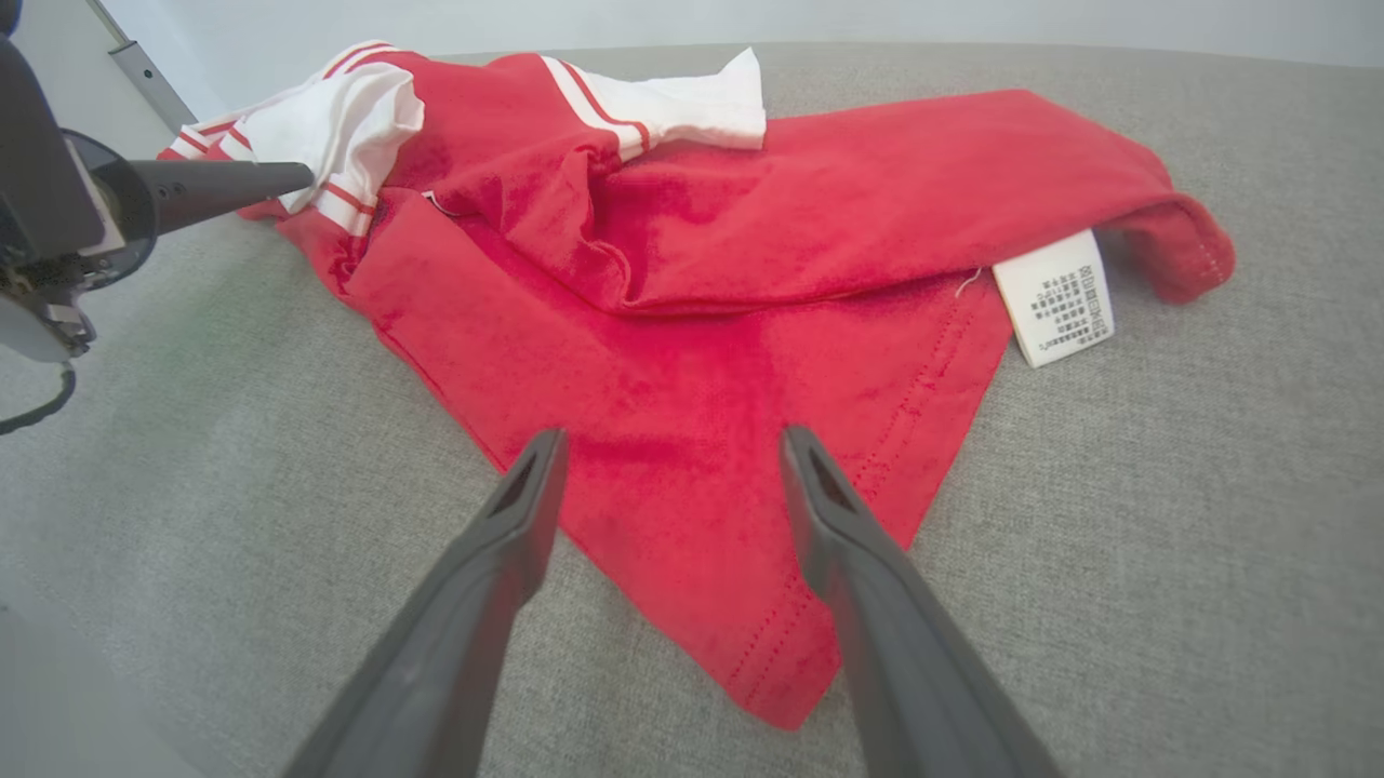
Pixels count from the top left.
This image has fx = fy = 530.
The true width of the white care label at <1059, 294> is 2.7cm.
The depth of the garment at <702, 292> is 16.1cm.
